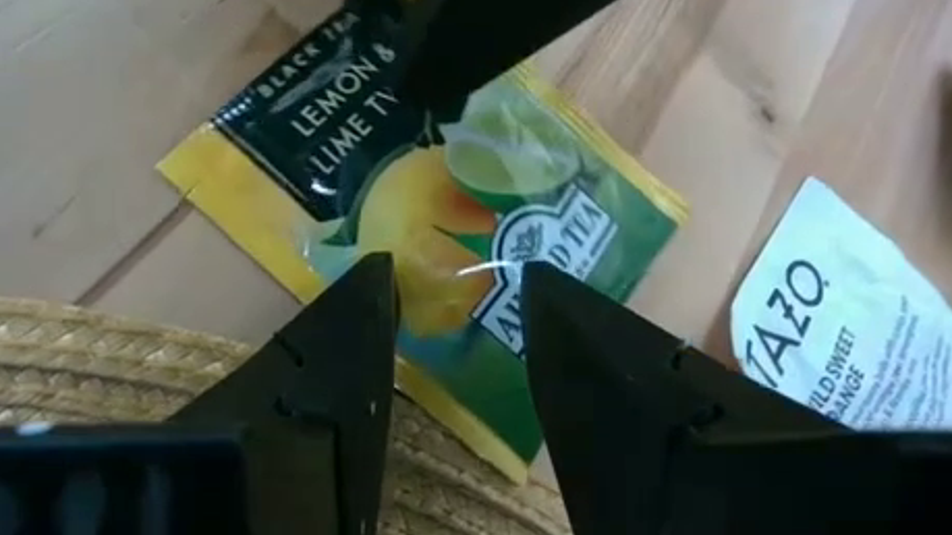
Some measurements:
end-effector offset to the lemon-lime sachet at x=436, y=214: left by 0.2 in, up by 0.5 in, back by 0.1 in
